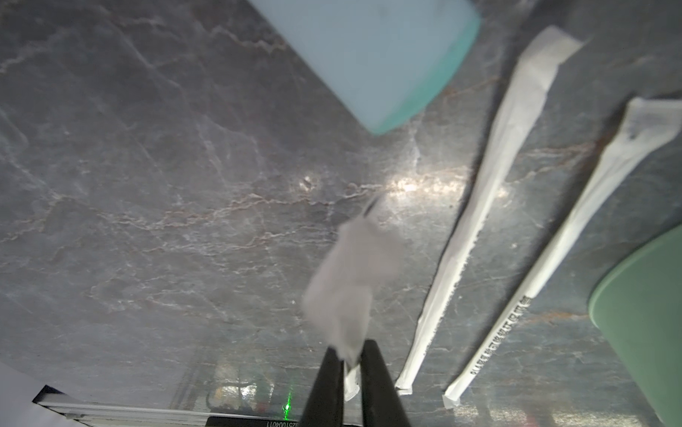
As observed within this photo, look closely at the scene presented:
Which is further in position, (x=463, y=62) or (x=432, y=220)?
(x=432, y=220)

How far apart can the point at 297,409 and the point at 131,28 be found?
331 mm

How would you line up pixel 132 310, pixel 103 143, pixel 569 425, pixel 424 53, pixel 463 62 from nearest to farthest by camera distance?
pixel 424 53, pixel 463 62, pixel 103 143, pixel 132 310, pixel 569 425

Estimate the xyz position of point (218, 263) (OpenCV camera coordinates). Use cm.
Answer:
(-6.1, 2.3, 12.7)

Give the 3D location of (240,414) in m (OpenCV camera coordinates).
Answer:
(-0.125, 0.236, 0.318)

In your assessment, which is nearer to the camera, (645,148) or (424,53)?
(424,53)

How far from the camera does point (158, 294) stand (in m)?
0.150

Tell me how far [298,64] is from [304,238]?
0.065 meters

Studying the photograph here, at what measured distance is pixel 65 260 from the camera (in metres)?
0.135

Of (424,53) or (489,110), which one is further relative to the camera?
(489,110)

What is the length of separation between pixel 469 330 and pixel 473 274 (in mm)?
51

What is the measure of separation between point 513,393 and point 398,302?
6.55 inches

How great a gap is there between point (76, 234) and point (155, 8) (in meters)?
0.113

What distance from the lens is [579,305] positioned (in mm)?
128

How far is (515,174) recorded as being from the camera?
0.085 metres

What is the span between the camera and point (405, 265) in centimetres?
11.8

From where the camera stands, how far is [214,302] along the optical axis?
0.493 feet

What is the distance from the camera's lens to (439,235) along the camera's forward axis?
0.344 ft

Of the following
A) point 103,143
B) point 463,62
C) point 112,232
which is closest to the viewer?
point 463,62

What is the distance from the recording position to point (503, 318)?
0.133 m

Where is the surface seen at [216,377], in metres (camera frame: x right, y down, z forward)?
(-0.113, 0.140, 0.233)

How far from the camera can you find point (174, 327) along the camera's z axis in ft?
0.573

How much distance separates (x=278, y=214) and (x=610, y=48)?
0.111 metres
